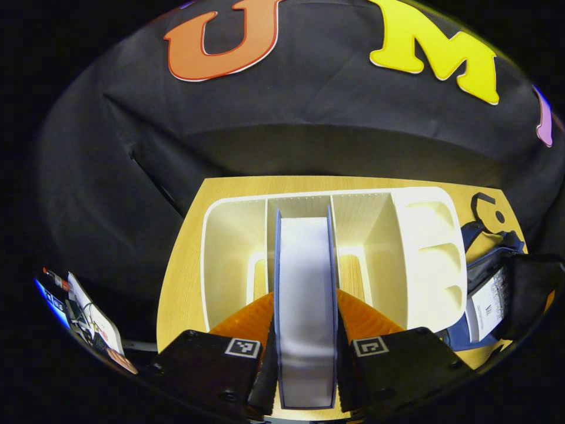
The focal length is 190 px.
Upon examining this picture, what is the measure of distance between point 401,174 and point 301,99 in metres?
0.344

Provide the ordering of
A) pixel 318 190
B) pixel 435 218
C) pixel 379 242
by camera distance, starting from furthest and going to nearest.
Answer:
pixel 318 190 > pixel 379 242 > pixel 435 218

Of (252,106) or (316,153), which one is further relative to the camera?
(316,153)

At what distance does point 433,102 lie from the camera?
0.222 metres

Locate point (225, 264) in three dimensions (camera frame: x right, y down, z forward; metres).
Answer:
(-0.084, 0.086, 0.253)

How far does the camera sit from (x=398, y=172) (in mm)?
422

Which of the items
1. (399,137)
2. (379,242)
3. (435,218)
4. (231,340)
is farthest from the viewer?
(399,137)

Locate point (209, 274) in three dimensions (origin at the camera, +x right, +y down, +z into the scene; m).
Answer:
(-0.092, 0.086, 0.208)

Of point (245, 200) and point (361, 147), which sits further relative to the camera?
point (361, 147)

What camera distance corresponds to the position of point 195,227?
45.1 cm

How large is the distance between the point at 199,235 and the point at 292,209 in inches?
12.22

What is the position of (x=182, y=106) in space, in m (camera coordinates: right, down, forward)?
(-0.241, -0.274, 0.318)

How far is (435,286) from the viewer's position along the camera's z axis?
0.153 metres

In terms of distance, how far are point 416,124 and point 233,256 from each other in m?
0.470

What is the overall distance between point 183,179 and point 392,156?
638 mm

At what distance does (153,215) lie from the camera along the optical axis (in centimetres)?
57.8

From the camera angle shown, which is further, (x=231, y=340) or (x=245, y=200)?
(x=245, y=200)

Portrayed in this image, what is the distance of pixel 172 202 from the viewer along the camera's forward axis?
0.660m

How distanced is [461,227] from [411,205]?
346 mm

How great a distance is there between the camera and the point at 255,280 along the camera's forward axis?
1.080ft

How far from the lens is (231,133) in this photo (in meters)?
0.388

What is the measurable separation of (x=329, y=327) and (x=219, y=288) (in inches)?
7.06

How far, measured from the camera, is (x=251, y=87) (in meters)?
0.285
